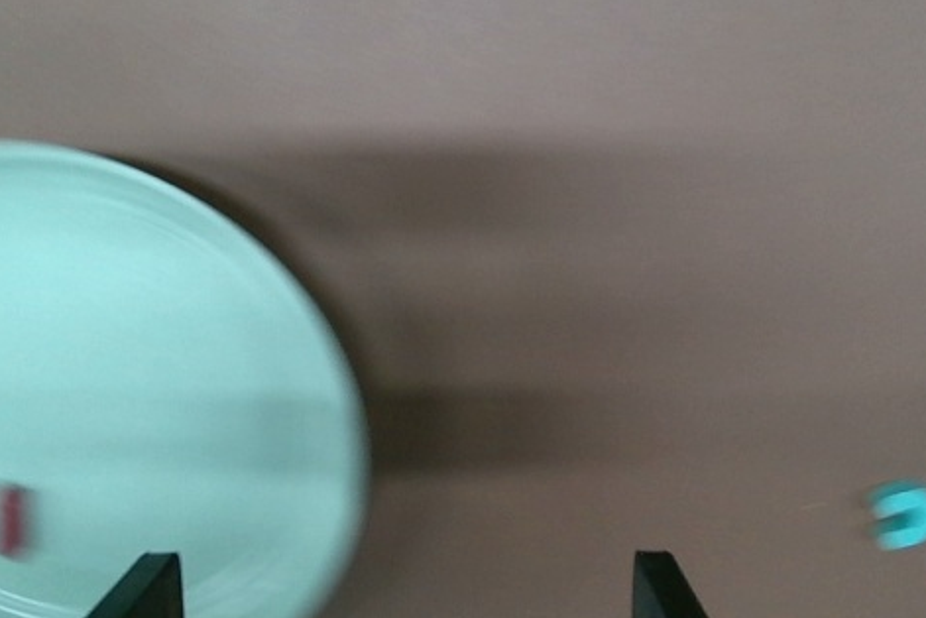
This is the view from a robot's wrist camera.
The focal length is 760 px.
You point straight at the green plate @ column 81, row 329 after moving one hundred seventeen millimetres left and thirty-seven millimetres up.
